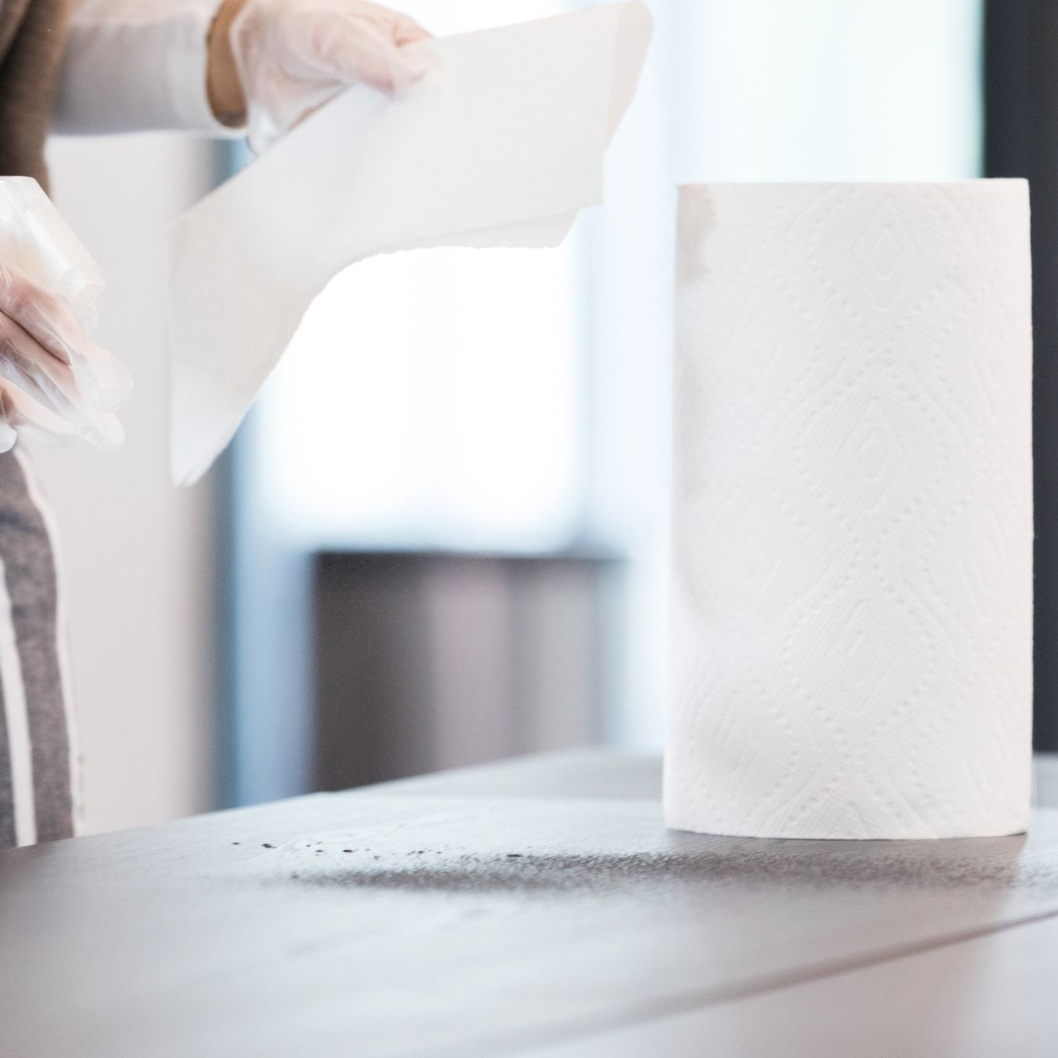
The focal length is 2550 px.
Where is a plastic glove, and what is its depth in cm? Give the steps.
Location: (315, 51)
Edge pixels: (236, 62), (429, 34)
Size in the image = √((429 − 236)² + (62 − 34)²) = 195 px
Real size ≈ 11.0 cm
Depth = focal length × real size ÷ size in the image = 2550 × 11.0 ÷ 195 = 143.8 cm
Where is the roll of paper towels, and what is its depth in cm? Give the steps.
Location: (850, 509)
Edge pixels: (846, 835), (855, 185)
Size in the image = √((855 − 846)² + (835 − 185)²) = 650 px
Real size ≈ 29.7 cm
Depth = focal length × real size ÷ size in the image = 2550 × 29.7 ÷ 650 = 116.5 cm
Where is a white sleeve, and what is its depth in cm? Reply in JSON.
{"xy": [139, 56], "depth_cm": 155.7}
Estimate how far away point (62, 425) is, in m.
1.134
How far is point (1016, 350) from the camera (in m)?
1.184
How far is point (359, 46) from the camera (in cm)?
133.2
